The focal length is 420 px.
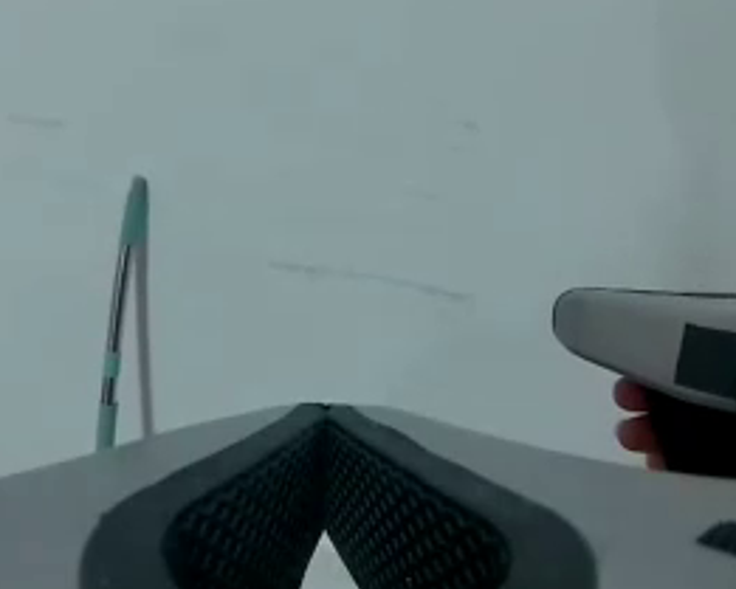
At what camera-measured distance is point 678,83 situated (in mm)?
400

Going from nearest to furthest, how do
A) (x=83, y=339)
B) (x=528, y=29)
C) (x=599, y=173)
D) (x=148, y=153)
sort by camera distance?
(x=528, y=29) < (x=599, y=173) < (x=148, y=153) < (x=83, y=339)

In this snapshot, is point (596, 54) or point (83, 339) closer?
point (596, 54)

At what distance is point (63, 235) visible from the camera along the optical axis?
570mm

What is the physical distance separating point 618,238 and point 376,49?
357 millimetres

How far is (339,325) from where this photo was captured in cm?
54.6

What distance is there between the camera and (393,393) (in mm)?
567

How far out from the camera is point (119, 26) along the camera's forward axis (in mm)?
446

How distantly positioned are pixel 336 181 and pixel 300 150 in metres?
0.058

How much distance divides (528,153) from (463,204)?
9.3 cm

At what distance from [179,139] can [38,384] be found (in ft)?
1.885

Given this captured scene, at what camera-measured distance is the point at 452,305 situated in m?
0.519

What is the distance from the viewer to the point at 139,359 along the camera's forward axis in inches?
24.17

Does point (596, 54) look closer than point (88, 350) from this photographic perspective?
Yes

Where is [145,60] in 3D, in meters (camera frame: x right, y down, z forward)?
(-0.295, -0.303, 0.460)

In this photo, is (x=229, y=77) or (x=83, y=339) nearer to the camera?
(x=229, y=77)

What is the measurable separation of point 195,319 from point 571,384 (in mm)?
502

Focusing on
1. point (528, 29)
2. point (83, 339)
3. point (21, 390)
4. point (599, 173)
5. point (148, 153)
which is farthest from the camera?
point (21, 390)

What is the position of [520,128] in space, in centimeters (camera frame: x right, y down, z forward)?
(17.4, -17.9, 44.1)

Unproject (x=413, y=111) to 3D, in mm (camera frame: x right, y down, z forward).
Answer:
(54, -203, 449)

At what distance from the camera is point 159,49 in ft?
1.486

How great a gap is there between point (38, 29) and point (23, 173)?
23.7 centimetres

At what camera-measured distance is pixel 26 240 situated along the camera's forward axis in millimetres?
587
